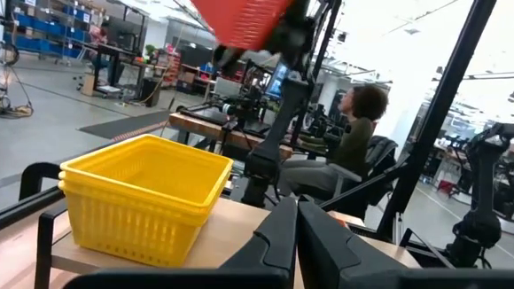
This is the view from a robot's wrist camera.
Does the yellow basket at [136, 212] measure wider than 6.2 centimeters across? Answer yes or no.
Yes

